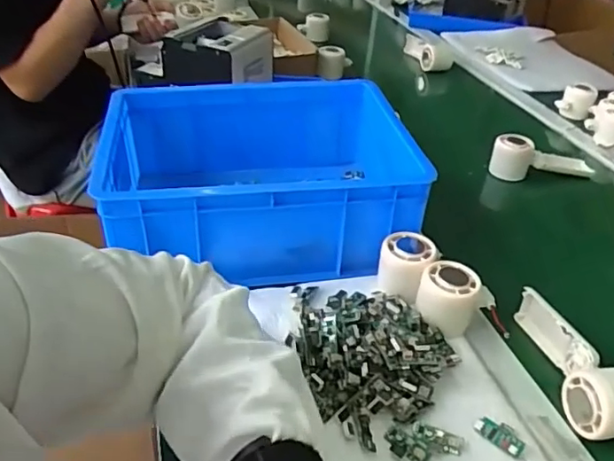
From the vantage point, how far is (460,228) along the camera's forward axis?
0.934 metres

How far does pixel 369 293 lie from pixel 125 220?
245 millimetres

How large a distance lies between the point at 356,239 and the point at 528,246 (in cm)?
45.3

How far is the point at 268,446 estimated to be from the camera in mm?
311

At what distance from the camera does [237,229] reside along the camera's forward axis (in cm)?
56.7

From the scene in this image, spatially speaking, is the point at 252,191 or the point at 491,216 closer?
the point at 252,191

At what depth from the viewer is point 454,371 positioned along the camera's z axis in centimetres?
50.6

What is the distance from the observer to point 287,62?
1.072 m

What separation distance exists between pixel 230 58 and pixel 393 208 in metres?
0.367

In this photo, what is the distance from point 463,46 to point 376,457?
1.148m

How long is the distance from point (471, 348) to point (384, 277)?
4.26 inches

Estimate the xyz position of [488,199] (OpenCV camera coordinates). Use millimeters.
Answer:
(285, -49, 897)

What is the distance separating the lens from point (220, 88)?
73.2 centimetres

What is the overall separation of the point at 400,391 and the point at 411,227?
0.189 meters

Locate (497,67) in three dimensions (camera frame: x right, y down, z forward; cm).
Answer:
(42.4, -36.2, 127.0)

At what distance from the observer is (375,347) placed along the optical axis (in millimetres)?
490

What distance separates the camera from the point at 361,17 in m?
1.996

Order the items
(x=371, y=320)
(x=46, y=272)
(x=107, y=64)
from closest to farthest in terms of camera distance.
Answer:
(x=46, y=272) → (x=371, y=320) → (x=107, y=64)

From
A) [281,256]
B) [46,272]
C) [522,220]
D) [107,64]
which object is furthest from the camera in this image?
[107,64]

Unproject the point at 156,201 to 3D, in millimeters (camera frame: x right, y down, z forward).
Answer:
(-139, -27, 527)

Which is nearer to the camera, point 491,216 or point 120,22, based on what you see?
point 491,216

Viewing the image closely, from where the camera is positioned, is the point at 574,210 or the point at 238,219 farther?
the point at 574,210

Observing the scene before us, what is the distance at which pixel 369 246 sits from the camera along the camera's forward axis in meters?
0.606
